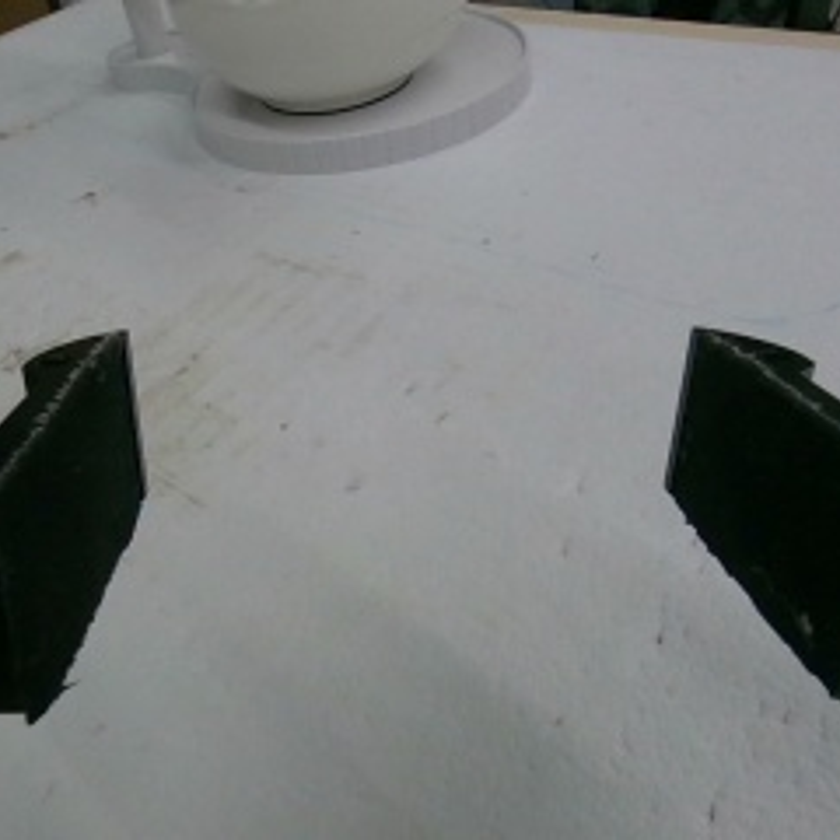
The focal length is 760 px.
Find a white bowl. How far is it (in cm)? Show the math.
Location: (313, 54)
Edges: (197, 56), (428, 56)
Span in the image = 428 - 197 = 231 px
True span ≈ 9.7 cm
Distance = focal length × true span / span in the image = 760 × 9.7 / 231 = 31.9 cm
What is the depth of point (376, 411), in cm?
21.3
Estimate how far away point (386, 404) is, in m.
0.215
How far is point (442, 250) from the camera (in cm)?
26.7
